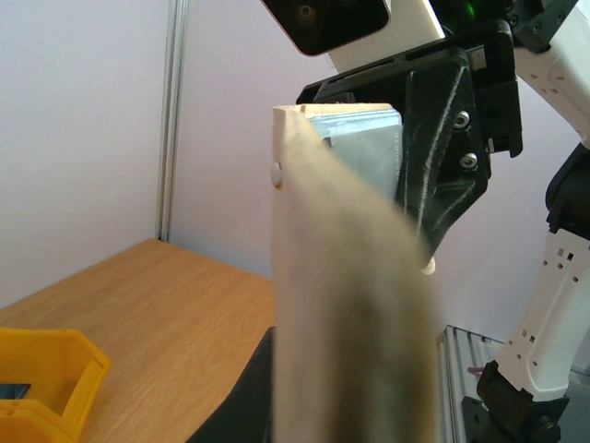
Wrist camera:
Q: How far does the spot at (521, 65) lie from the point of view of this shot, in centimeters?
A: 27.3 cm
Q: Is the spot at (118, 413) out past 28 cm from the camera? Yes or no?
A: Yes
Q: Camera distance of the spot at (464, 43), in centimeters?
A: 15.1 cm
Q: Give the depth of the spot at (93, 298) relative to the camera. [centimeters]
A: 65.9 cm
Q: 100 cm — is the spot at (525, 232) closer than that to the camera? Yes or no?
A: Yes
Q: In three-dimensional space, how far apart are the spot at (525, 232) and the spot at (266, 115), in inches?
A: 22.2 in
